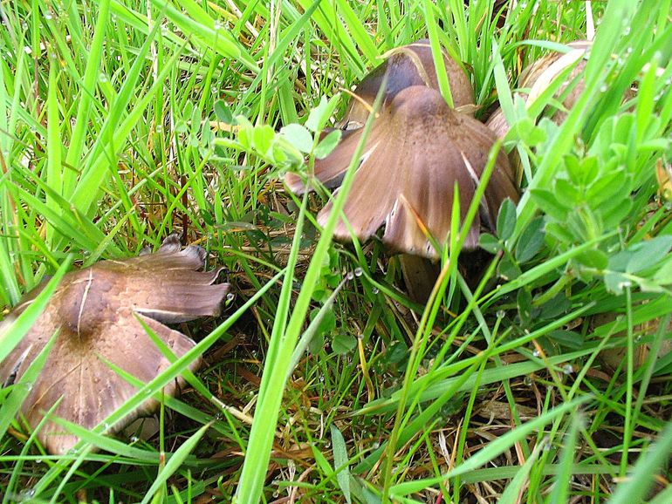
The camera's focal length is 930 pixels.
Input: camera to the green leaf located at x=531, y=241 distance pls
Tell me briefly.
Output: 266 millimeters.
Input: Which one is closer to the lens, the mushroom located at x=413, y=164 or the point at x=558, y=200, in this image? Answer in a sentence.
Output: The nearer one is the point at x=558, y=200.
Input: Estimate the distance from the camera to the point at x=464, y=350. Tell me briefly.
Output: 305 millimeters or so.
Input: Find the distance between the mushroom stem and the camera. Answer in a sentence.
Output: It's about 316 millimeters away.
Input: The point at x=347, y=316 is how far from the camera? Tell me briefly.
Output: Roughly 324 millimeters.
